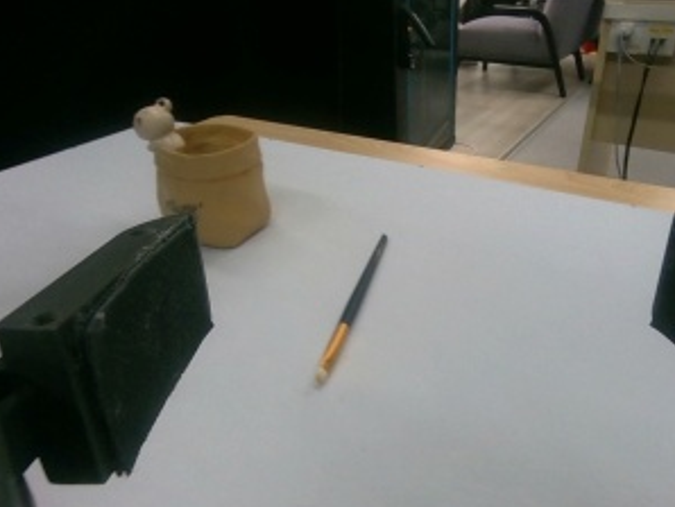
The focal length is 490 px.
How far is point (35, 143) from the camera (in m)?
1.10
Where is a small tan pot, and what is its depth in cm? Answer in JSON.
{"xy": [211, 184], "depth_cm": 34.8}
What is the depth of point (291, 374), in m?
0.27
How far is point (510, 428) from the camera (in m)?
0.23
